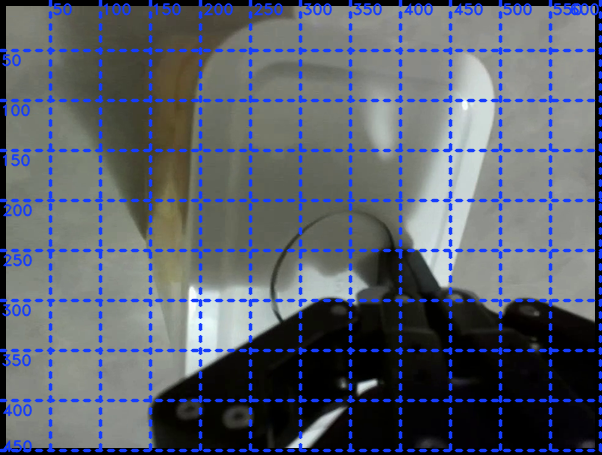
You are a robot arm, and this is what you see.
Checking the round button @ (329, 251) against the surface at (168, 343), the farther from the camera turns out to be the surface at (168, 343).
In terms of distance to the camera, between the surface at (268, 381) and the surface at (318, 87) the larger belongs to the surface at (318, 87).
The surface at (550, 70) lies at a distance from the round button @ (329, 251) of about 293 millimeters.
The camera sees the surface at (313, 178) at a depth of 148 millimeters.
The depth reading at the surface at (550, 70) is 345 millimeters.
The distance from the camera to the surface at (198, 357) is 155 millimeters.
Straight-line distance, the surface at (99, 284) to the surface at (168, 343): 69 millimeters.
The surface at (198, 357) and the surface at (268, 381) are 69 millimeters apart.
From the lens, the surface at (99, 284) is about 309 millimeters away.
